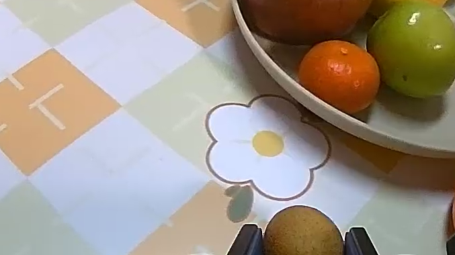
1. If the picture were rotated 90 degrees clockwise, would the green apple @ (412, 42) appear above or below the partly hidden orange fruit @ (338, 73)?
Below.
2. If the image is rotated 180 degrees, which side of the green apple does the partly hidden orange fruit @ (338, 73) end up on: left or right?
Right.
